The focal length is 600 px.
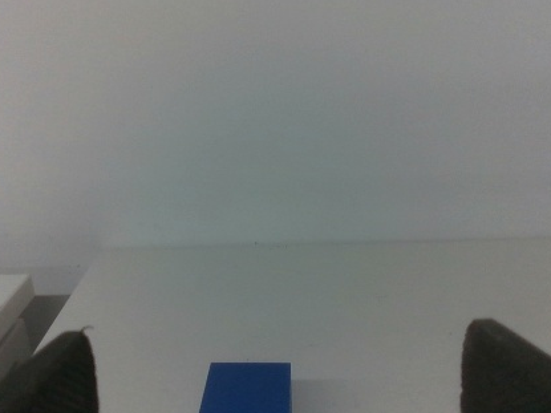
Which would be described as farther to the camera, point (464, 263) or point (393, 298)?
point (464, 263)

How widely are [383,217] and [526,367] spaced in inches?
21.96

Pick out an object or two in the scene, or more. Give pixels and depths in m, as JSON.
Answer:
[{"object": "blue cube", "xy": [247, 404], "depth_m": 0.344}]

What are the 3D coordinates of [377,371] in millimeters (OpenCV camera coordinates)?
(76, 123, 447)

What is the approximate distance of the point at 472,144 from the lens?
0.616 metres

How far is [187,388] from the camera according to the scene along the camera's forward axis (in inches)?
17.18

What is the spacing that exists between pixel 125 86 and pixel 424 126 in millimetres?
302

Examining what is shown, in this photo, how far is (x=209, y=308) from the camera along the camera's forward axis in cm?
53.8

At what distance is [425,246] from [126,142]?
0.332 metres

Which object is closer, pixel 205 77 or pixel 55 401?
pixel 55 401

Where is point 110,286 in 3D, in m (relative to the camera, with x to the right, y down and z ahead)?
(-0.161, 0.078, 0.585)

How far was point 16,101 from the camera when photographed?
61.0 cm

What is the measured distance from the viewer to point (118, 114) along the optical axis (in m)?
0.612

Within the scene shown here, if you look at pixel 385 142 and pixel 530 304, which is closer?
pixel 530 304

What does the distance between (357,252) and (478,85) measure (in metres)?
0.204

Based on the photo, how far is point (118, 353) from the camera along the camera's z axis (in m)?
0.479

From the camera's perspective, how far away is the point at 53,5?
1.885ft

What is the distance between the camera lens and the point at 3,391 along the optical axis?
3.55 inches
